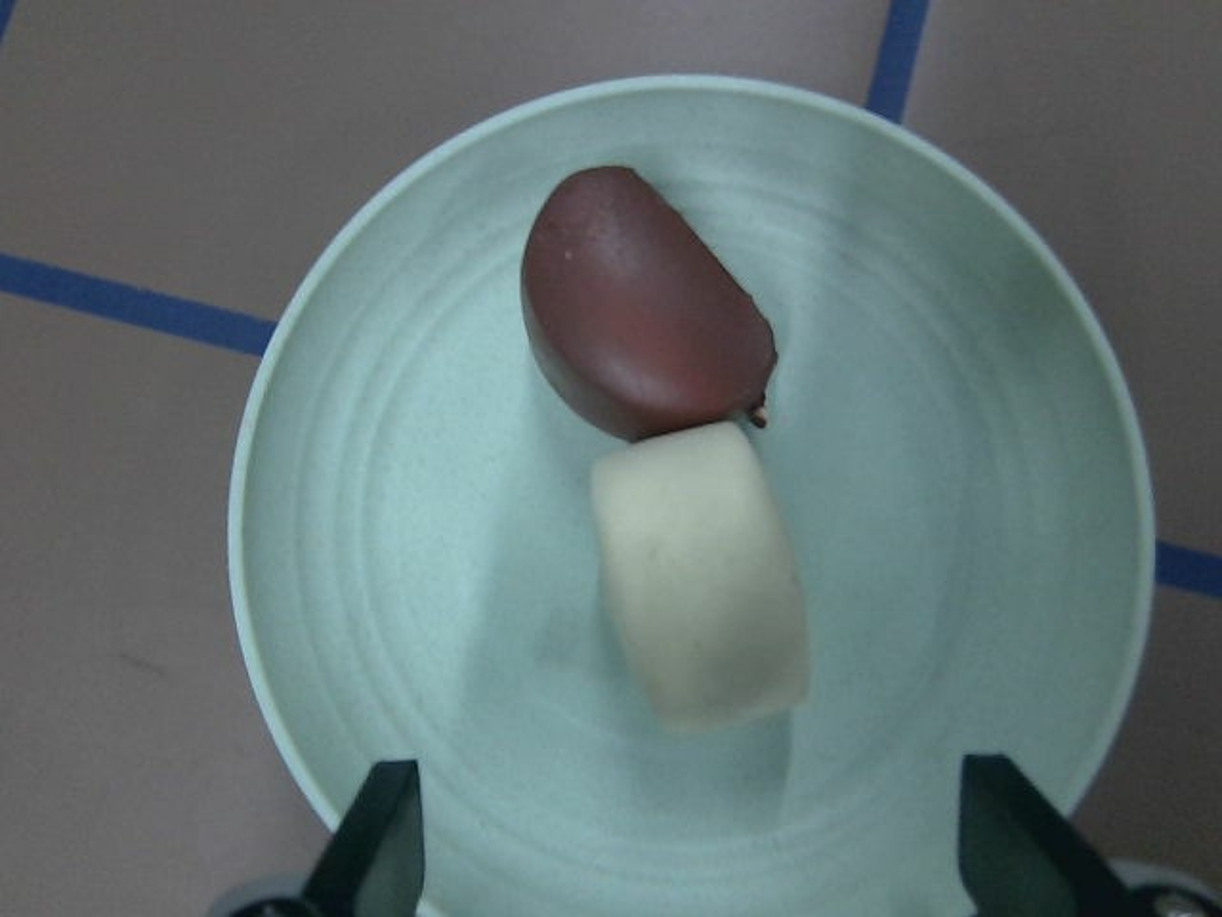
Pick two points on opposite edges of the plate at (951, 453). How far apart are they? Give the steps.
Physical size ≈ 19.7 cm
Opposite edges: (231, 496), (1150, 496)
Apparent size = 1150 - 231 = 919 px
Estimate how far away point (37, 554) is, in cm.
22.1
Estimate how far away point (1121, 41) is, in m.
0.228
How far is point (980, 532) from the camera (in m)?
0.208
